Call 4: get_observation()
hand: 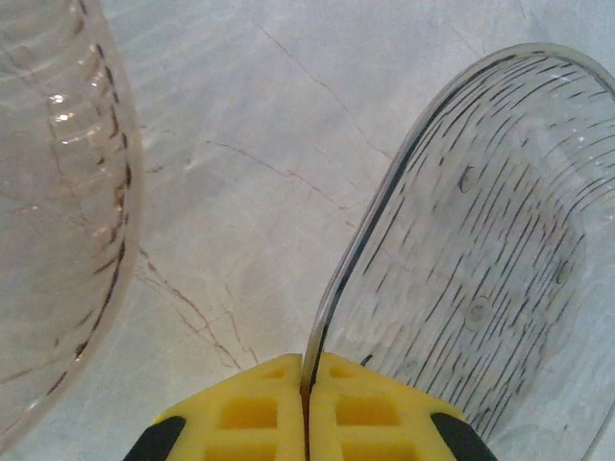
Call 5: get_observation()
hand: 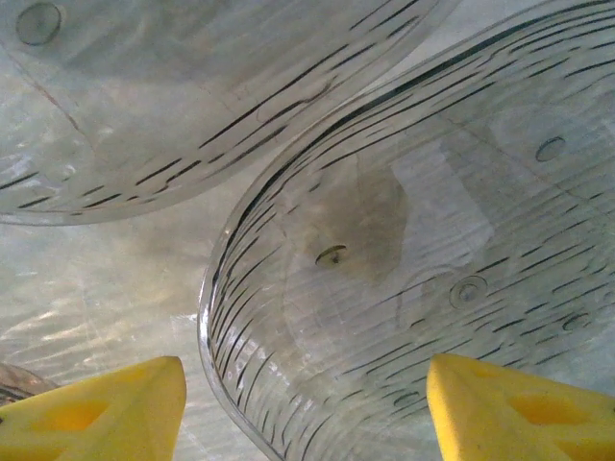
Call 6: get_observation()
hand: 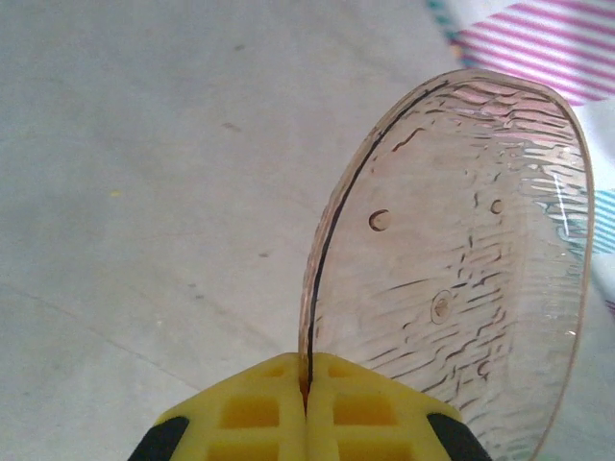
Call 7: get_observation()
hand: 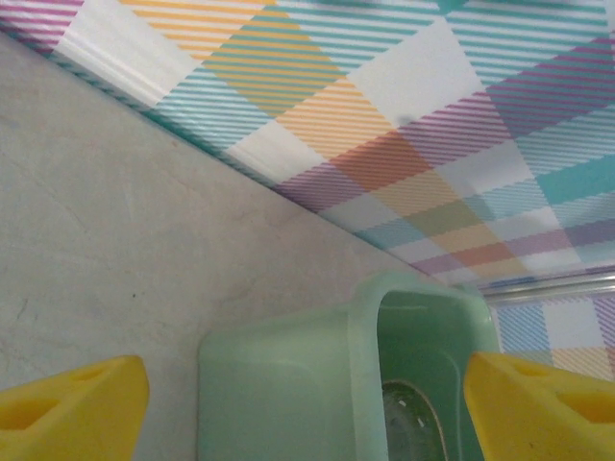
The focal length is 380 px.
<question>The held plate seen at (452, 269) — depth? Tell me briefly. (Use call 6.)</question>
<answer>4.9 inches, roughly.</answer>
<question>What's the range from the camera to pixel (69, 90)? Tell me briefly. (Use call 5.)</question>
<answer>Roughly 3.0 inches.</answer>
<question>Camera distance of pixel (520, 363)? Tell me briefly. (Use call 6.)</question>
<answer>Approximately 6.1 inches.</answer>
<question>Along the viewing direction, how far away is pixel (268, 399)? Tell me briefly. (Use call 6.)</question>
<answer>Looks like 2.8 inches.</answer>
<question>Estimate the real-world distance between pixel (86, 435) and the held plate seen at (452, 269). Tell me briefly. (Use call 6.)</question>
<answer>approx 6.0 inches</answer>
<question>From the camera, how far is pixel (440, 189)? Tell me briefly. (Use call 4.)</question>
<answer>Approximately 4.4 inches.</answer>
